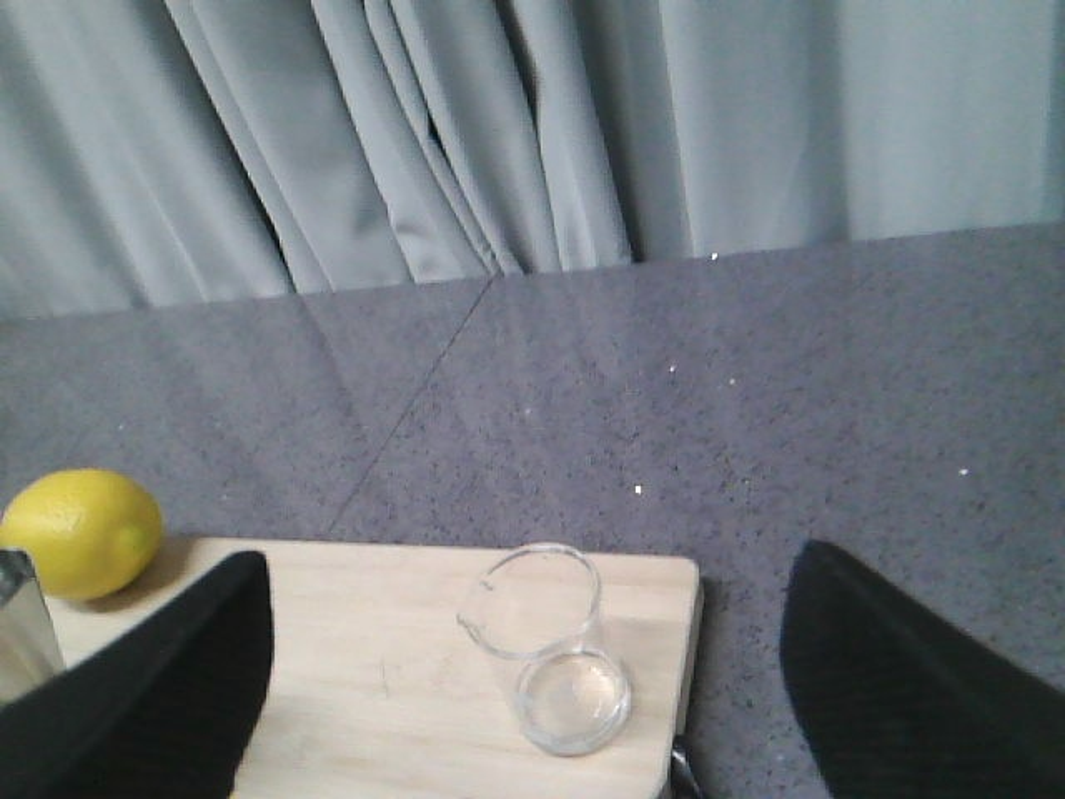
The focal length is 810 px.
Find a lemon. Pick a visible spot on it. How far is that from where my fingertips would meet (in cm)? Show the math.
Where the fingertips would meet: pixel (543, 603), depth: about 11.7 cm
Lemon: pixel (87, 525), depth: about 40.3 cm
Ahead = object depth - fingertip depth = 40.3 - 11.7 = 28.6 cm
Right of the fingertips: about -22.2 cm
Down from the fingertips: about 3.8 cm
Total distance = sqrt(ahead^2 + right^2 + down^2) = sqrt(28.6^2 + (-22.2)^2 + 3.8^2) = 36.4 cm
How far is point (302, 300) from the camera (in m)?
0.75
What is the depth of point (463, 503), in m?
0.46
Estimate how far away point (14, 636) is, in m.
0.27
